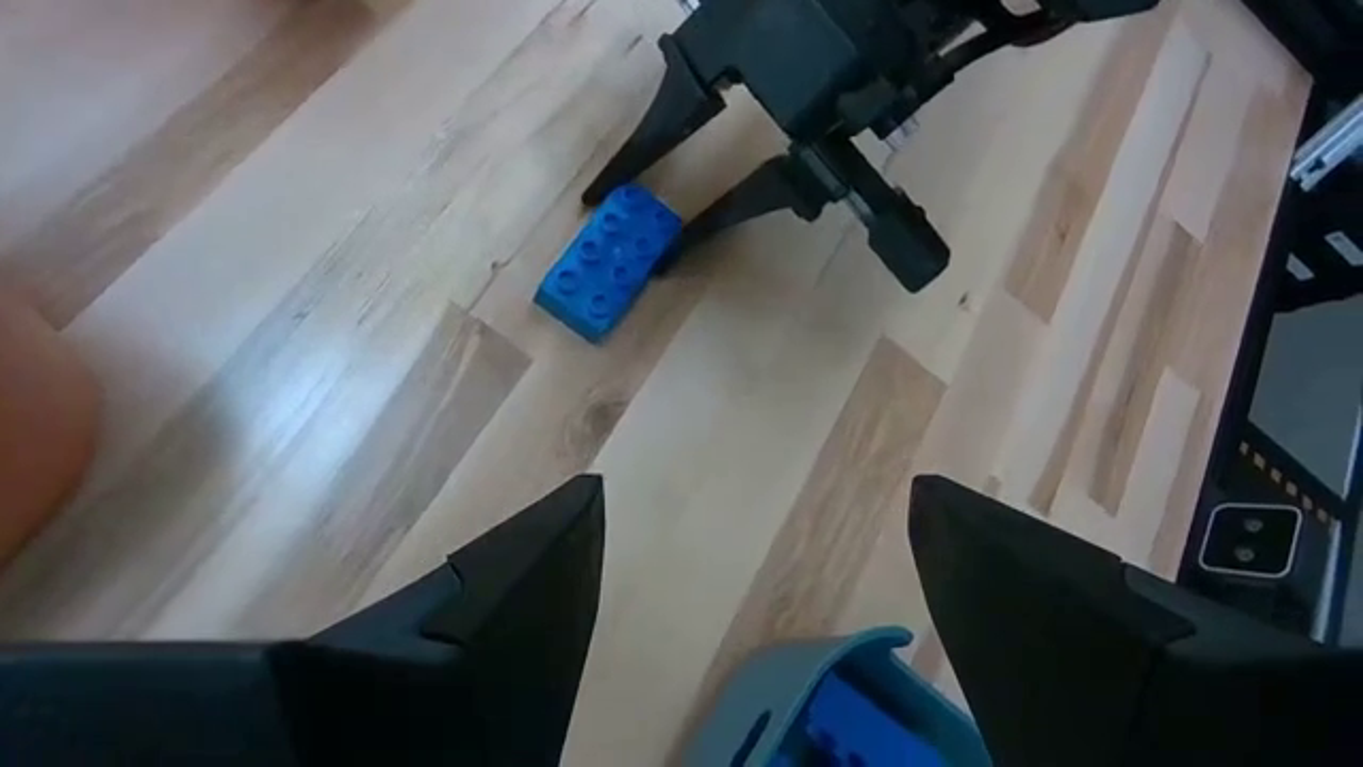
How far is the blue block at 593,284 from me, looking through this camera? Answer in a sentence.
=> The distance from the camera to the blue block at 593,284 is 282 millimetres.
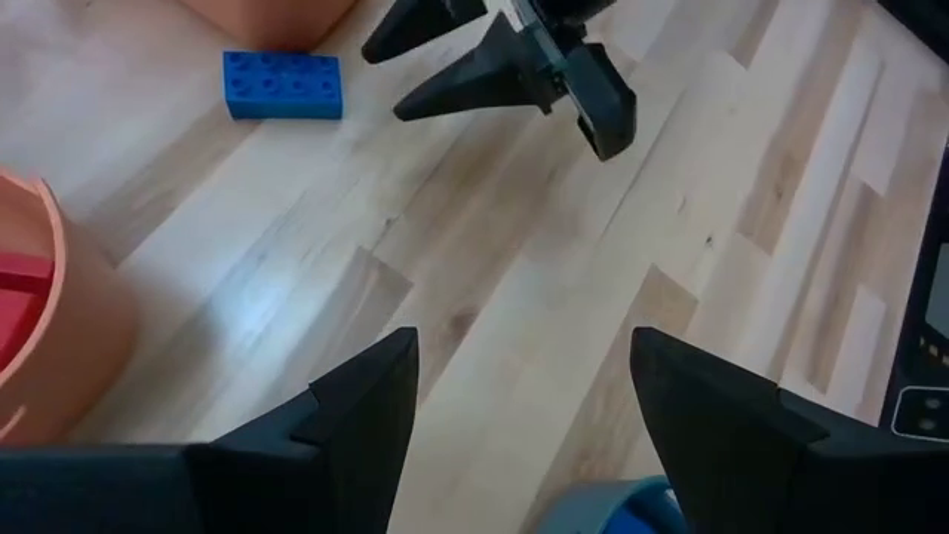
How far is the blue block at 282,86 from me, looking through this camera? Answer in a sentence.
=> The distance from the camera to the blue block at 282,86 is 277 millimetres.
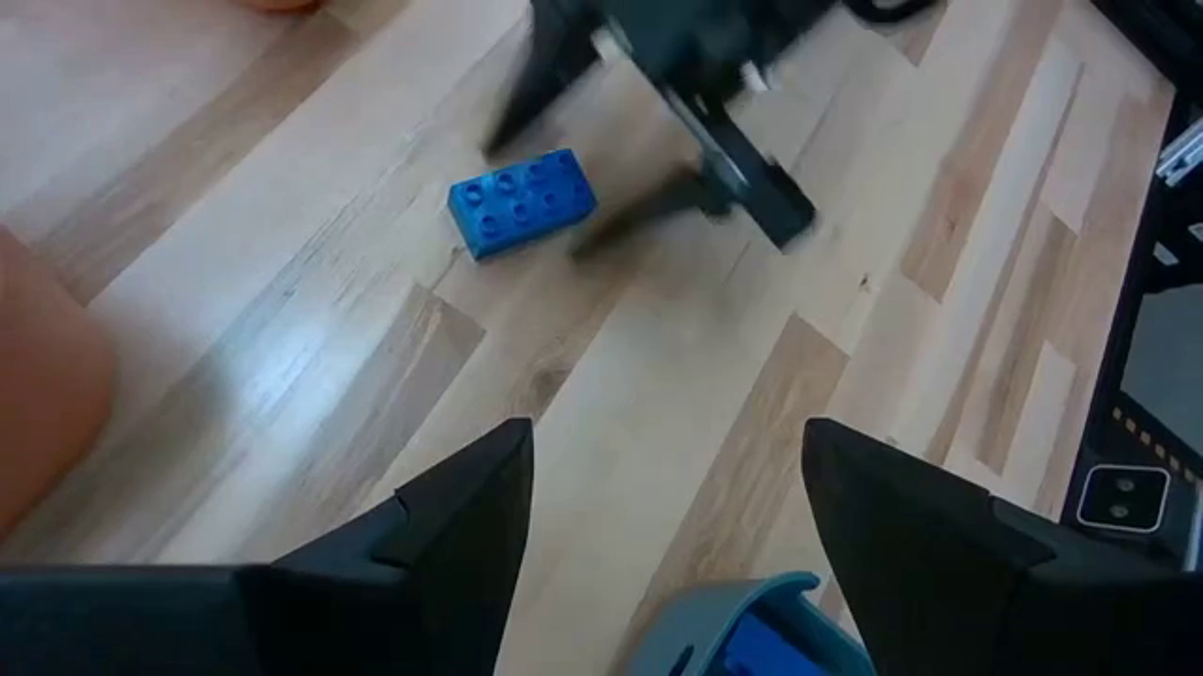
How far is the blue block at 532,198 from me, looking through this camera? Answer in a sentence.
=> The distance from the camera to the blue block at 532,198 is 287 millimetres.
